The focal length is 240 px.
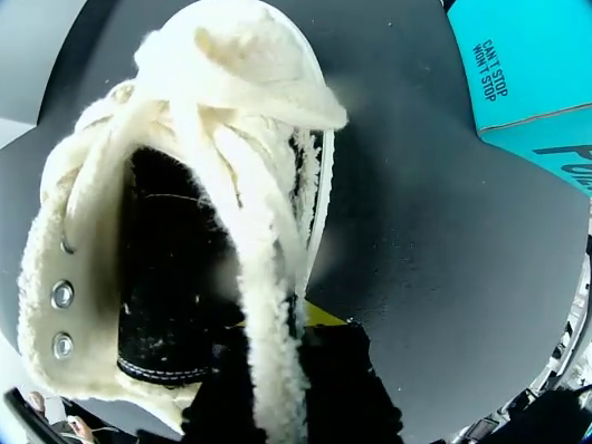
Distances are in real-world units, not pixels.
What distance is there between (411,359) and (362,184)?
13.7 cm

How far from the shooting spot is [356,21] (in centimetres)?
11.3

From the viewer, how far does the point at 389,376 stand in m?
0.142

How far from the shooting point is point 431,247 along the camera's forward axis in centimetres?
13.1

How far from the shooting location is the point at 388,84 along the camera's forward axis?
0.120m

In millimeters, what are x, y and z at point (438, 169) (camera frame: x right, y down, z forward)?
(90, -33, 126)

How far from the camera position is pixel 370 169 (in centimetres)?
12.5

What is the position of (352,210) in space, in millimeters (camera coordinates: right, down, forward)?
(31, -6, 127)

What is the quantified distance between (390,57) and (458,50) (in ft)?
0.248

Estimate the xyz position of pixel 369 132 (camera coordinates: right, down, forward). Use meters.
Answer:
(0.042, -0.051, 0.122)

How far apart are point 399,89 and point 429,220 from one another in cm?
8.4

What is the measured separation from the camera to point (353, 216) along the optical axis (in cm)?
12.7

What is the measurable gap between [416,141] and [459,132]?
0.041 metres

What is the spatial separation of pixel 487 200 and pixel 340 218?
0.118 meters

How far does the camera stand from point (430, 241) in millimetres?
131

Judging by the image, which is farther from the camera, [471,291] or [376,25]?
[471,291]

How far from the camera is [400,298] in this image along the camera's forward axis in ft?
0.440

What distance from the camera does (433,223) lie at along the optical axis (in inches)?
5.11

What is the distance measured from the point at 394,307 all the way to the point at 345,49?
0.547 ft
